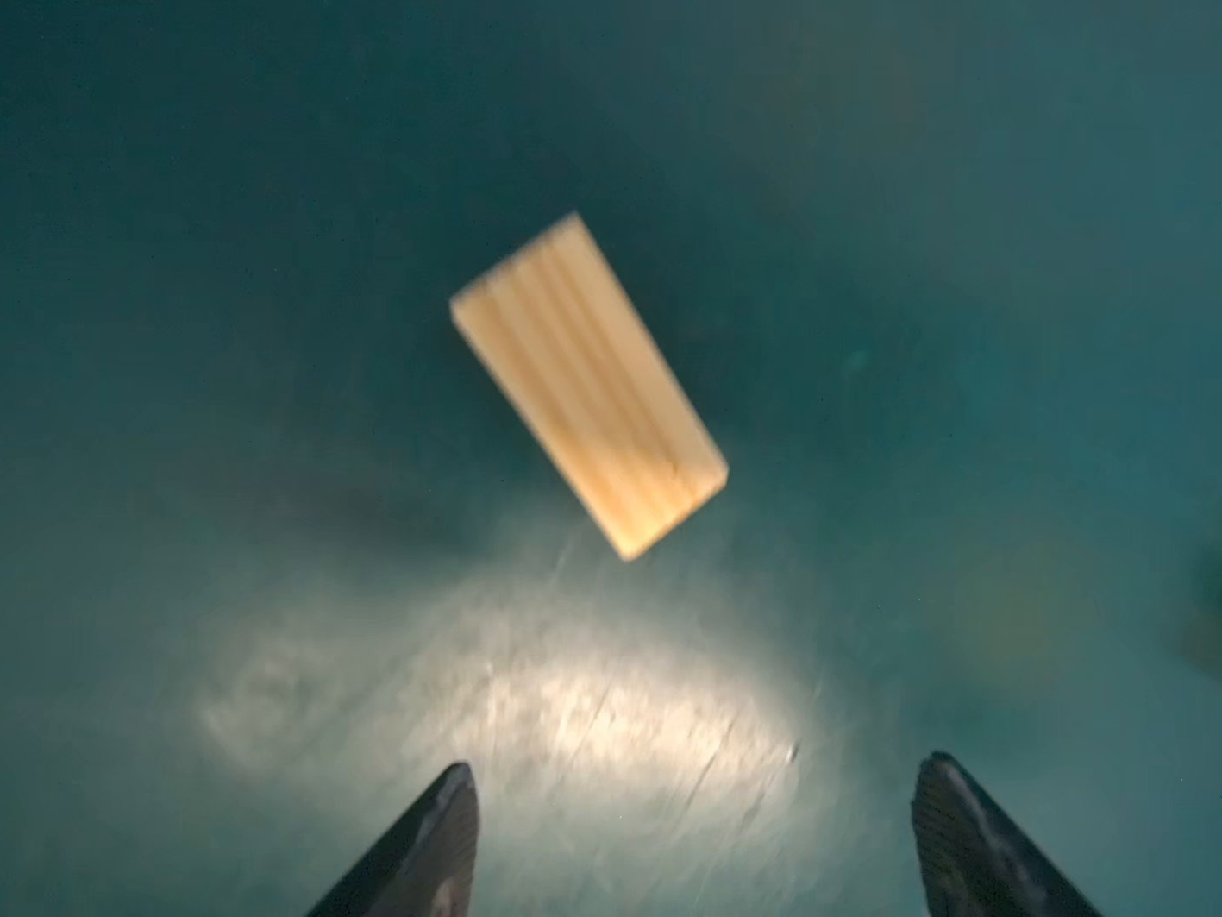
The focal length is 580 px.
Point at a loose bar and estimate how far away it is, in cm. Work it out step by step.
Position in the image: (586, 383)
Opposite edges: (508, 258), (688, 517)
Apparent span = sqrt((688 - 508)^2 + (517 - 258)^2) = 315 px
Physical span: about 6.1 cm
Distance from the camera = focal length * physical span / apparent span = 580 * 6.1 / 315 = 11.2 cm
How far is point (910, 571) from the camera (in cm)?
16.6
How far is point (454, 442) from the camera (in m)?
0.12
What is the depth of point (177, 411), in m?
0.11
